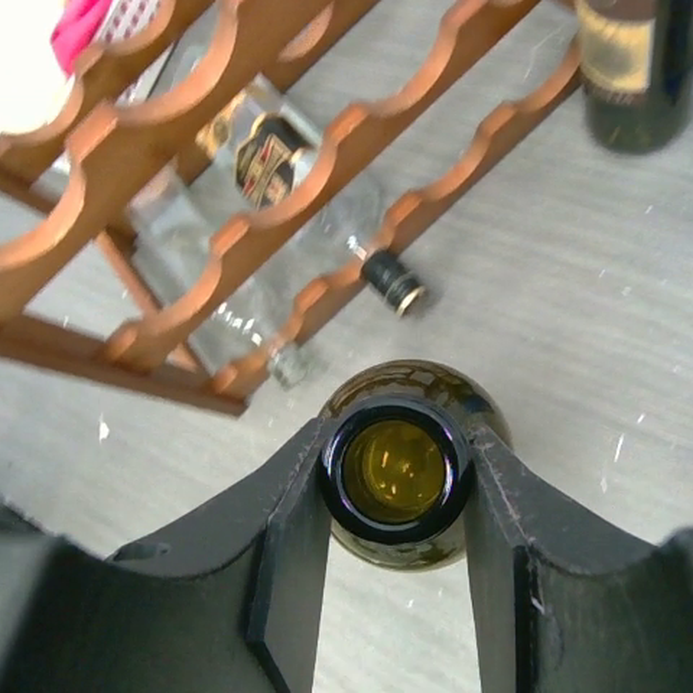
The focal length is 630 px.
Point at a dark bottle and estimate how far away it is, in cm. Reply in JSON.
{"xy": [643, 35], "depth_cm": 34.1}
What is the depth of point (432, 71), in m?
0.378
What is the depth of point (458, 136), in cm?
51.3
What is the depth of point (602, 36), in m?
0.352
